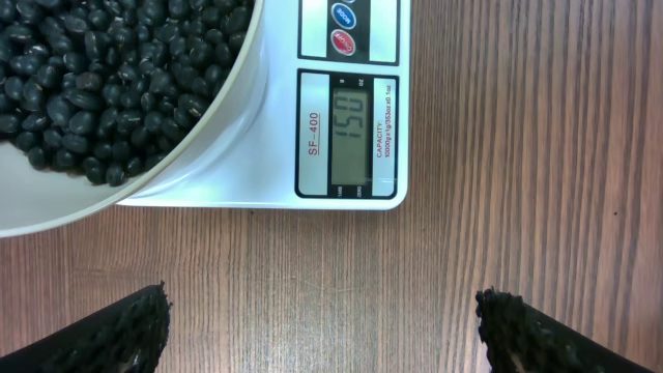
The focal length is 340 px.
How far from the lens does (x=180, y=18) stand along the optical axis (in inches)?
5.69

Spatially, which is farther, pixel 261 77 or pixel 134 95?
pixel 261 77

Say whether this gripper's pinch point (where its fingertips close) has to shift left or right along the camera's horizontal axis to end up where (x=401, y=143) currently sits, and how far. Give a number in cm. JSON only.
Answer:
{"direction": "right", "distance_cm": 3.9}

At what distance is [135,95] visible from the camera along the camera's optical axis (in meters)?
0.141

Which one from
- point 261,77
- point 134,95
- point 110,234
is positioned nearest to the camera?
point 134,95

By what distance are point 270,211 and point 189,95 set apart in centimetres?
8.6

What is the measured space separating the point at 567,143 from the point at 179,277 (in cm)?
24.6

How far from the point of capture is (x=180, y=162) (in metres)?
0.107

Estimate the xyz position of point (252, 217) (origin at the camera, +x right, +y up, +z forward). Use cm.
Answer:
(-4.7, -1.7, 19.8)

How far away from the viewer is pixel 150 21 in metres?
0.145

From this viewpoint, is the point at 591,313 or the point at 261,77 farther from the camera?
the point at 591,313

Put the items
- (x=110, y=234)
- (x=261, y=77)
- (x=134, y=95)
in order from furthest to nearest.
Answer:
(x=110, y=234) > (x=261, y=77) > (x=134, y=95)

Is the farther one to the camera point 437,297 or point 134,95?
point 437,297

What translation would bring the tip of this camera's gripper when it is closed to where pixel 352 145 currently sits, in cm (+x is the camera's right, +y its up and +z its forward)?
(1.2, 5.6, 8.5)

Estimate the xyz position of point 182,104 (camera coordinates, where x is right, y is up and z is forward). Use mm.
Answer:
(-59, 33, 131)

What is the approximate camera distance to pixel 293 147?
6.92 inches

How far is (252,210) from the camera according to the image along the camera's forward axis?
0.198 metres

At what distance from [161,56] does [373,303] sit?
0.553 ft

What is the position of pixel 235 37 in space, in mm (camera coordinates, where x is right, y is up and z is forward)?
(-40, 61, 137)

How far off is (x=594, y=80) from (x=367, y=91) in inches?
5.67

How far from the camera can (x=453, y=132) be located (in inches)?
7.92

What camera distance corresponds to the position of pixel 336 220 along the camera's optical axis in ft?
0.653

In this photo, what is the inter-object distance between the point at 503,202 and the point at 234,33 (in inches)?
6.84

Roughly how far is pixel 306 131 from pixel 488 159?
111mm

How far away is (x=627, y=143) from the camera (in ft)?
0.671

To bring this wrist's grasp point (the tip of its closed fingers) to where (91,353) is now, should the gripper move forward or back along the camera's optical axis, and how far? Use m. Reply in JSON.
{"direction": "back", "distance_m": 0.029}

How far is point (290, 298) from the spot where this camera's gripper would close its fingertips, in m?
0.111
